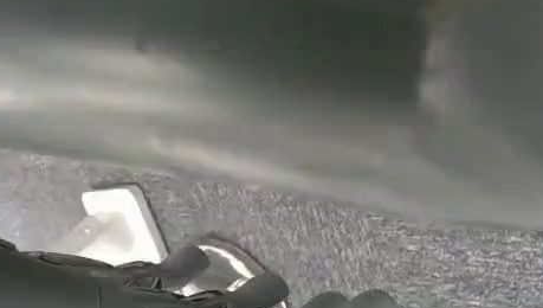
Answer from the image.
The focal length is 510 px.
Tell me the distance from the viewpoint to the spot at pixel <189, 215>.
a) 107 centimeters b) 63 centimeters
Answer: a
Quick one: depth of the spot at pixel <117, 197>?
a) 65 centimeters b) 126 centimeters c) 33 centimeters
Answer: b
Let me know how far beyond the spot at pixel <426, 276> the spot at pixel <156, 196> sits along the viewing direction.
a) 77 centimeters b) 39 centimeters
Answer: b
how far away is the spot at pixel <426, 276> from the spot at pixel <156, 196>
a) 62 centimeters b) 87 centimeters c) 123 centimeters
Answer: a
depth of the spot at pixel <302, 288>
a) 160 centimeters b) 53 centimeters c) 92 centimeters
Answer: c
Let me check the distance from the spot at pixel <117, 197> to the spot at pixel <302, 288>.
a) 57 centimeters b) 113 centimeters
Answer: a
What depth would a depth sensor at the camera report for the spot at pixel <136, 201>?
a) 225 centimeters b) 65 centimeters c) 121 centimeters
Answer: c
